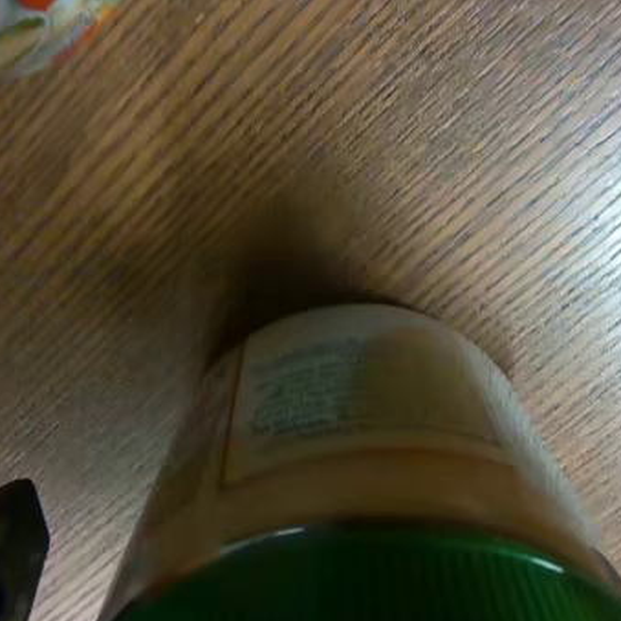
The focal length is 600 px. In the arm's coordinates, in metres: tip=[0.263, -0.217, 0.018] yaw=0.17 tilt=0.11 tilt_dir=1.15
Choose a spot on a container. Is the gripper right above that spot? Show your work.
Container: pixel (363, 501)
Where the gripper would land: (352, 418)
Gap right in the picture ~ -0.002 m
Gap up in the picture ~ 0.026 m, ignoring height (the point only appears below the landing spot because of the viewpoint)
Picture right, in the arm's axes = (cos(yaw), sin(yaw)) = (cos(0.17), sin(0.17)) = (0.986, 0.169)
Picture up, in the arm's axes = (-sin(yaw), cos(yaw)) = (-0.169, 0.986)
Move = gap right * picture right + gap up * picture up = -0.002 * (0.986, 0.169) + 0.026 * (-0.169, 0.986) = (-0.006, 0.025) m
Target = tip + move = (0.263, -0.217) + (-0.006, 0.025) = (0.257, -0.192) m
Length of the move = sqrt((-0.006)**2 + 0.025**2) = 0.026 m
Lined up (within 0.02 m)? 0.026 >= 0.02, so no
